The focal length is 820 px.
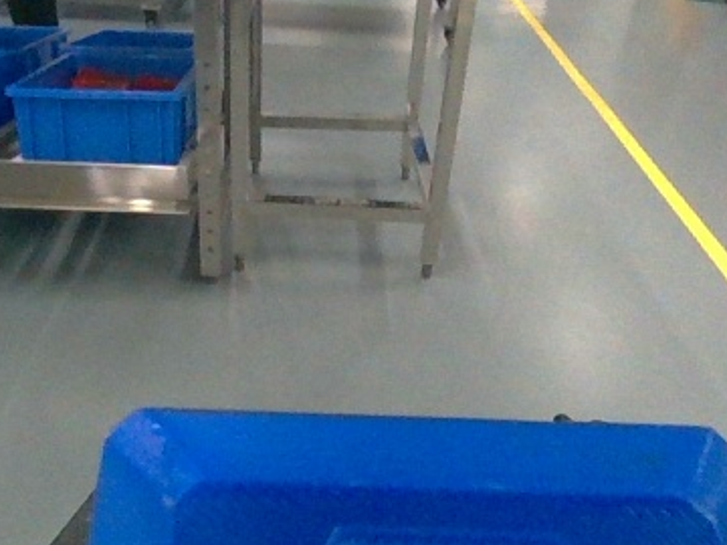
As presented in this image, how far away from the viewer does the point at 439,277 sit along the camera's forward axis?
210.8cm

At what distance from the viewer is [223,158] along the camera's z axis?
181.4 cm

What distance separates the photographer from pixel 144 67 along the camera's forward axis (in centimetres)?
202.9

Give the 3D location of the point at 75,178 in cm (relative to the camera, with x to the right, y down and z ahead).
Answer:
(-60.1, -19.6, 165.9)

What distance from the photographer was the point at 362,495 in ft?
0.221

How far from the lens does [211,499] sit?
0.218ft

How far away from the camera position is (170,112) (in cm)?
164.2

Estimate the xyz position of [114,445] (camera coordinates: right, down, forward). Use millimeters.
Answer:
(-22, 15, 71)

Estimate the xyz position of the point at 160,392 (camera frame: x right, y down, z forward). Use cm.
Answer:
(-41.3, 24.5, 163.2)

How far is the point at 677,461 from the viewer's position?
2.77 inches

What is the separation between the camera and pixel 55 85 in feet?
6.103

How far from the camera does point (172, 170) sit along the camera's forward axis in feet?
5.481
